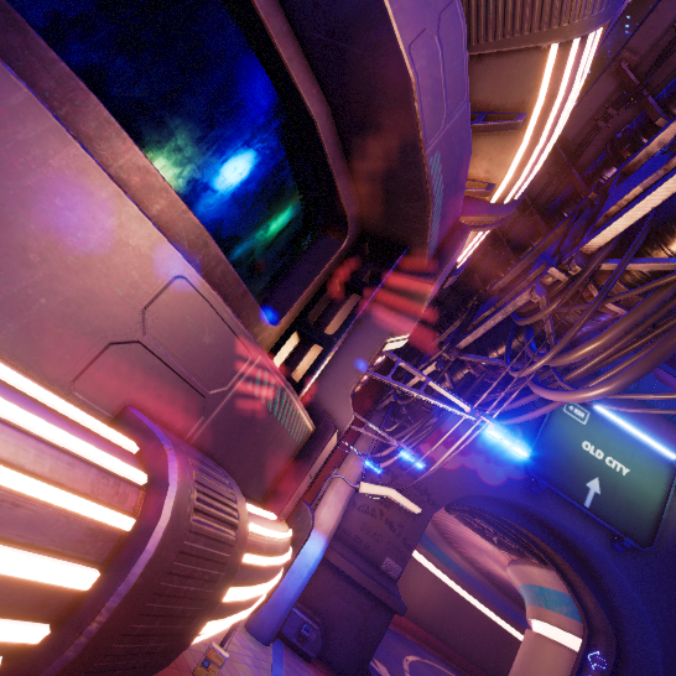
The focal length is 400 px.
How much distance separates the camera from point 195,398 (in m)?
1.74

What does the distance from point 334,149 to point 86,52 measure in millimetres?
1455

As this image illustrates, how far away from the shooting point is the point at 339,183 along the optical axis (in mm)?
2859

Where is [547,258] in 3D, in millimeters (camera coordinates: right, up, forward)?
(4367, 1663, 8523)

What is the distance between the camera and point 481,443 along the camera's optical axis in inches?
886

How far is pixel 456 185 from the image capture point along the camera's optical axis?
3.20 metres

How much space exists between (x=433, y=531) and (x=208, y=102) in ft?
165

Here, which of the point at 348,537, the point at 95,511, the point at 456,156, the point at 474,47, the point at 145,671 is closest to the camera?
the point at 95,511

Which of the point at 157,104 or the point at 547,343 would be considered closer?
the point at 157,104

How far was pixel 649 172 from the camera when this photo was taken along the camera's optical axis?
20.9 ft

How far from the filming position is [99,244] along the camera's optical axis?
1329 millimetres

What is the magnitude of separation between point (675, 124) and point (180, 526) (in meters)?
9.03

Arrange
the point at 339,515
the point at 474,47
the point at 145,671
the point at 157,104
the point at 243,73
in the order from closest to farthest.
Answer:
the point at 145,671, the point at 157,104, the point at 243,73, the point at 474,47, the point at 339,515

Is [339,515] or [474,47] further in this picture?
[339,515]

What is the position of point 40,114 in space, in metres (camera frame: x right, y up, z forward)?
(-0.90, 0.67, 1.17)

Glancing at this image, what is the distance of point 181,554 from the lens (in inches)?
47.4

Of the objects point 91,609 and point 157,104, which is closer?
point 91,609

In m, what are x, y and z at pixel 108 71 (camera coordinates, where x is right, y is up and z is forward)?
(-1.11, 1.28, 1.88)

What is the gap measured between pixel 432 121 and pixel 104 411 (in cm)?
248

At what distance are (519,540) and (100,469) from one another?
30.9 m

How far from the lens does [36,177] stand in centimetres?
118

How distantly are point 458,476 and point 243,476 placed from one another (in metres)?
21.8

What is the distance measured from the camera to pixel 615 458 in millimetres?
22659
